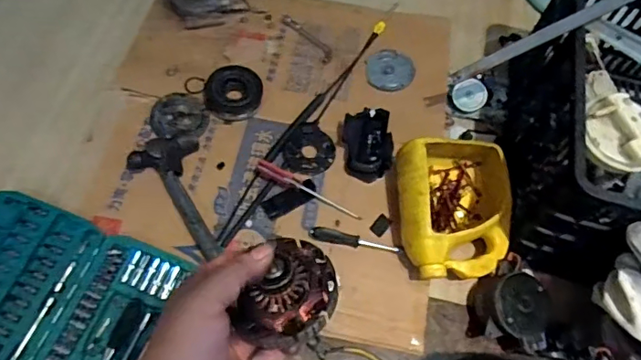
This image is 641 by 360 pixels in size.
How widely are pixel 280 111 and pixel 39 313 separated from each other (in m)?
0.527

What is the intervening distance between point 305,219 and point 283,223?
3.8 cm

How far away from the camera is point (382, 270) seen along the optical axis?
85.1cm

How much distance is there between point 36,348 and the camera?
73.5 cm

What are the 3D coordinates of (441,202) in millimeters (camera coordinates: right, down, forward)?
(209, 39, 883)

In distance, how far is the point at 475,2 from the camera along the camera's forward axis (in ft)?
3.923

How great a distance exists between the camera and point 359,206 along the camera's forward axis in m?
0.898

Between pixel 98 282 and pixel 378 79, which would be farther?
pixel 378 79

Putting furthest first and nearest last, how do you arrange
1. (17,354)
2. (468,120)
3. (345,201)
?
(468,120) → (345,201) → (17,354)

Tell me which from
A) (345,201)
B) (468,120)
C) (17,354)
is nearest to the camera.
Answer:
(17,354)

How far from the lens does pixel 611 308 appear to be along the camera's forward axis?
0.687 meters

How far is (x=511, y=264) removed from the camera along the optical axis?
33.01 inches

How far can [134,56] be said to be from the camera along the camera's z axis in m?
1.022

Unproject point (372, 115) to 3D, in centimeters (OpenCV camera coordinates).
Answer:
(9.3, -11.5, 91.6)

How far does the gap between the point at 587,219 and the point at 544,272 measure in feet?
0.701

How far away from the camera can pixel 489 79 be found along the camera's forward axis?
3.317ft

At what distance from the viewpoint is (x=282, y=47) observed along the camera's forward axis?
1072 millimetres

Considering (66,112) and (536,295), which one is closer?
(536,295)

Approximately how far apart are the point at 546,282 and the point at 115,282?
71.4 cm

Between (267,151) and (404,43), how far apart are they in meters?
0.379

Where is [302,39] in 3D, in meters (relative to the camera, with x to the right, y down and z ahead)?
(-0.038, -0.299, 1.089)

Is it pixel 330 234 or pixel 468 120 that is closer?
pixel 330 234

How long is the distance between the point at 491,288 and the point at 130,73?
30.33 inches
